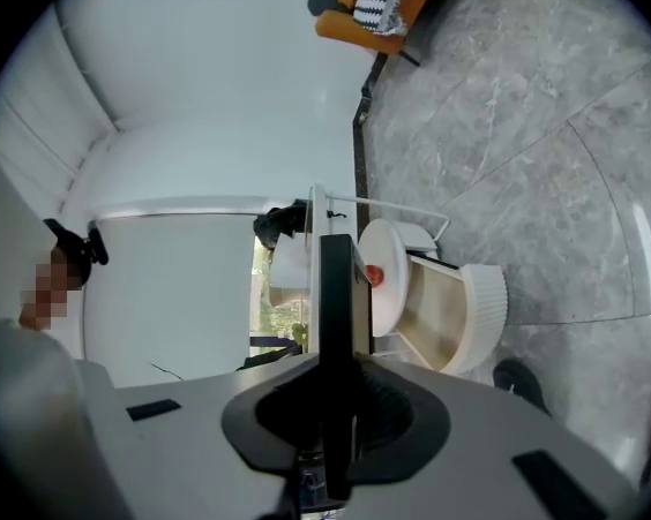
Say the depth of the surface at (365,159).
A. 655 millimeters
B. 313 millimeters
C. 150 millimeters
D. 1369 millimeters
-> D
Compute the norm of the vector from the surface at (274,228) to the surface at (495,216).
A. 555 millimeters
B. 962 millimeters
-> B
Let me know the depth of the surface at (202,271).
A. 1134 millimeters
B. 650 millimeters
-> A
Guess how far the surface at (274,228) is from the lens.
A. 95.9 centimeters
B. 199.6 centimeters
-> A
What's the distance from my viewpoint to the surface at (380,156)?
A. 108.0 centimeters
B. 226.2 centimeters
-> A
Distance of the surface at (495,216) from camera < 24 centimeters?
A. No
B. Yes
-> A
